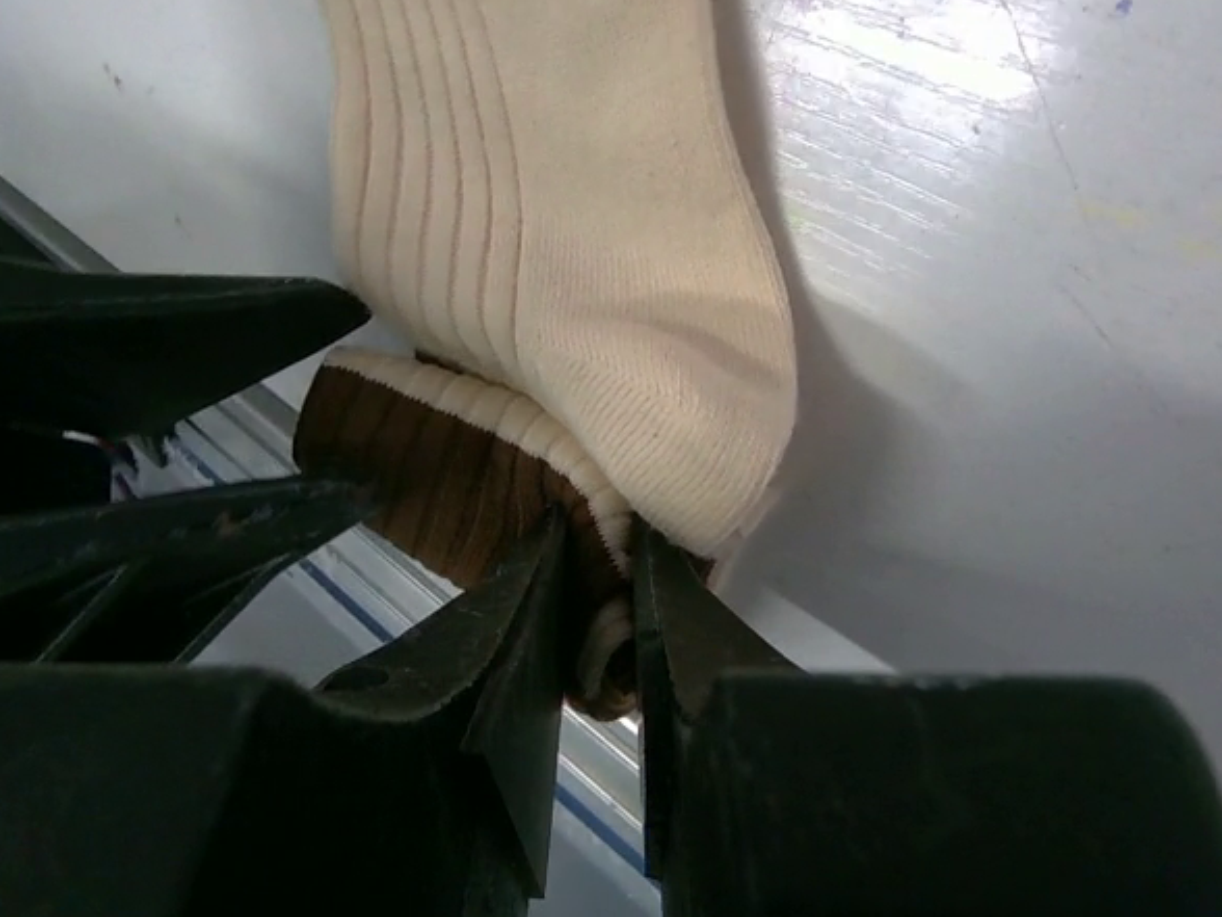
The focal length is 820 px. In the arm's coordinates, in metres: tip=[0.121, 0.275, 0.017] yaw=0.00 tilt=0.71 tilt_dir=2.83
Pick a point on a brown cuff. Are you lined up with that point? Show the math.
Brown cuff: pixel (462, 458)
Spot straight below the gripper: (645, 490)
Offset right in the picture ≈ -0.023 m
Offset up in the picture ≈ 0.012 m
Picture right, in the arm's axes = (cos(yaw), sin(yaw)) = (cos(0.00), sin(0.00)) = (1.000, 0.000)
Picture up, in the arm's axes = (-sin(yaw), cos(yaw)) = (0.000, 1.000)
Move = offset right * picture right + offset up * picture up = -0.023 * (1.000, 0.000) + 0.012 * (0.000, 1.000) = (-0.023, 0.012) m
Target = tip + move = (0.121, 0.275) + (-0.023, 0.012) = (0.098, 0.287) m
Length of the move = sqrt((-0.023)^2 + 0.012^2) = 0.026 m
Lined up (within 0.02 m)? 0.026 >= 0.02, so no
